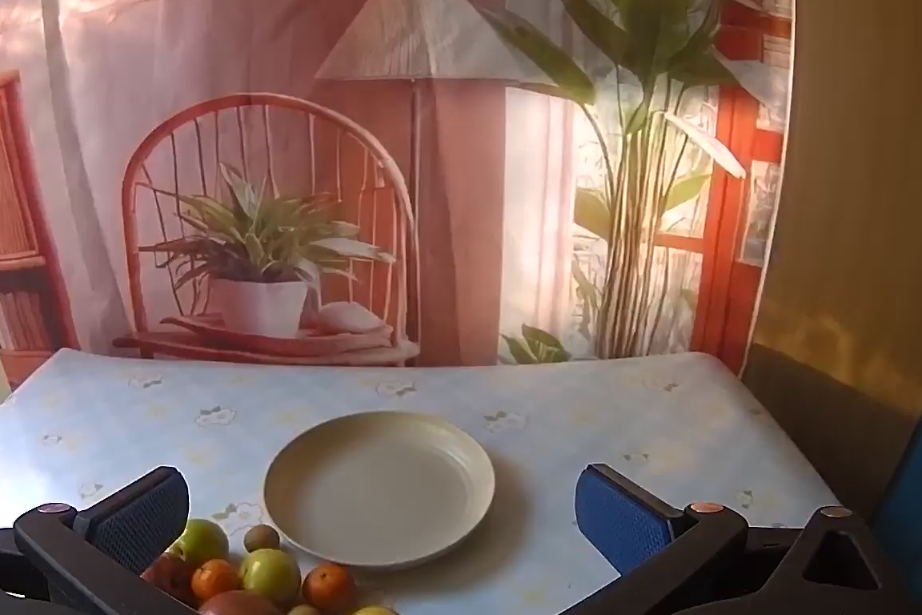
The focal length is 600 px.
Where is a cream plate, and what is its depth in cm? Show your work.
Position in the image: (379, 488)
Endpoints: (262, 491), (495, 491)
Apparent size = 495 − 262 = 233 px
Actual size ≈ 19.5 cm
Distance from the camera = focal length × actual size ÷ apparent size = 600 × 19.5 ÷ 233 = 50.2 cm
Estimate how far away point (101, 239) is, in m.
0.790
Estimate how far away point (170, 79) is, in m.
0.673
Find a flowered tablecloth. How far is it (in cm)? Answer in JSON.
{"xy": [106, 412], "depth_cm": 64.6}
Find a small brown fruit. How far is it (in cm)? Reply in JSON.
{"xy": [262, 537], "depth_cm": 44.7}
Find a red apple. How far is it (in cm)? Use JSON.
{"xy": [242, 613], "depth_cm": 33.7}
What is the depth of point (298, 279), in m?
0.789
